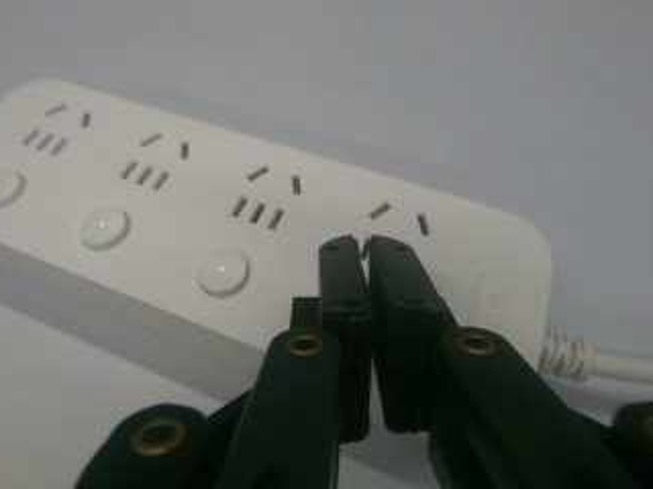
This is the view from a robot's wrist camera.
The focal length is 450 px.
1. I'd like to know which is nearer the camera: the white power strip at pixel column 188, row 219 or the spot at pixel column 527, row 80.
A. the white power strip at pixel column 188, row 219
B. the spot at pixel column 527, row 80
A. the white power strip at pixel column 188, row 219
2. Taking depth into account, what's the distance between the white power strip at pixel column 188, row 219 and the spot at pixel column 531, row 341?
A. 4.2 inches
B. 2.5 inches
A. 4.2 inches
3. Which lies at a shorter distance from the camera: the spot at pixel column 513, row 43 or the spot at pixel column 531, row 341?
A. the spot at pixel column 513, row 43
B. the spot at pixel column 531, row 341
B. the spot at pixel column 531, row 341
4. how far away is the spot at pixel column 49, row 257 from the camera in this shot
A. 5.3 inches
B. 0.8 inches
C. 2.8 inches
D. 1.5 inches
A. 5.3 inches
5. From the camera's point of view, how much farther is the spot at pixel column 84, row 341 than the spot at pixel column 221, row 274?
0.9 inches
6. Please compute the straight-line distance between the spot at pixel column 513, row 43 and the spot at pixel column 221, row 274.
A. 14.5 inches
B. 7.9 inches
C. 26.3 inches
B. 7.9 inches
